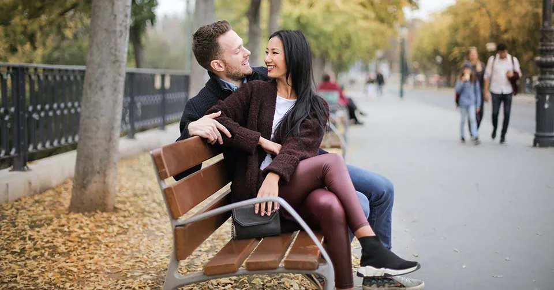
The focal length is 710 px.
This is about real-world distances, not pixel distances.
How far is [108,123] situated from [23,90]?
143 cm

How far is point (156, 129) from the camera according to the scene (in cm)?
1474

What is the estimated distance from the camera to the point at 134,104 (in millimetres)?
12445

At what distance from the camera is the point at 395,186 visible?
336 inches

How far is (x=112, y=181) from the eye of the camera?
22.8 feet

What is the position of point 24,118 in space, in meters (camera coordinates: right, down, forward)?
(-2.78, -0.30, 7.79)

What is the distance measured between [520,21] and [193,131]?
117ft

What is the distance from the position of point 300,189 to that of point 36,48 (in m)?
9.73

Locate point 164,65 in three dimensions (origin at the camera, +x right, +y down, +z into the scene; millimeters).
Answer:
(-7851, -5522, 49250)

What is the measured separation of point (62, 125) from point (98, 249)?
3.93 metres

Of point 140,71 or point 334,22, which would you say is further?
point 334,22

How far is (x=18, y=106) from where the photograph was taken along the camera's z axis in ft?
25.2

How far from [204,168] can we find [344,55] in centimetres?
2881

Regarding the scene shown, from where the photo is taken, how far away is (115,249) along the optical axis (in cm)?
562

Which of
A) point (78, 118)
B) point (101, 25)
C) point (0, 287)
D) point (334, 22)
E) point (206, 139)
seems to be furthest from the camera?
point (334, 22)

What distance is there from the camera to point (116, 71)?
6.92 m

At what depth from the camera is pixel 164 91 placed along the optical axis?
588 inches

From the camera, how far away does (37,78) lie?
8.20m

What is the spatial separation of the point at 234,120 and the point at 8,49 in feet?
28.3

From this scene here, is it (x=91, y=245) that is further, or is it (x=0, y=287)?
(x=91, y=245)

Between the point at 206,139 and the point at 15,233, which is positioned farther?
the point at 15,233

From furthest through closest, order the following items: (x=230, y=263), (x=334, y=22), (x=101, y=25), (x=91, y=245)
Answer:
(x=334, y=22), (x=101, y=25), (x=91, y=245), (x=230, y=263)

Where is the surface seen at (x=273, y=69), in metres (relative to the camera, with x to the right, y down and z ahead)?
(-0.02, -0.42, 3.99)
